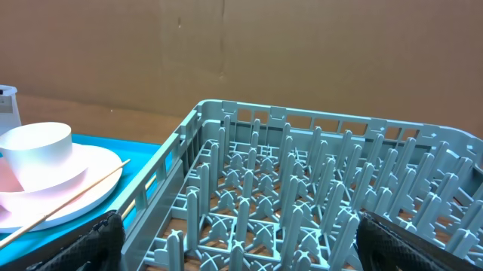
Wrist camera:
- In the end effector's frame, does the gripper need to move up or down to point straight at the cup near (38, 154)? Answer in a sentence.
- To aim directly at the cup near (38, 154), the end effector must shift, in its own frame, down.
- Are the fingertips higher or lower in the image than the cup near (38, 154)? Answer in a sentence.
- In the image, the fingertips appear lower than the cup near (38, 154).
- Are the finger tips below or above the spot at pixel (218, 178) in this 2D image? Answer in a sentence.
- In the 2D image, the finger tips are below the spot at pixel (218, 178).
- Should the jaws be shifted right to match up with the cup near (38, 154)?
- No.
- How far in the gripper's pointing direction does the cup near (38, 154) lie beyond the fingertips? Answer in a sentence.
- Measured along the approach axis, the fingertips are short of the cup near (38, 154) by 18.2 cm.
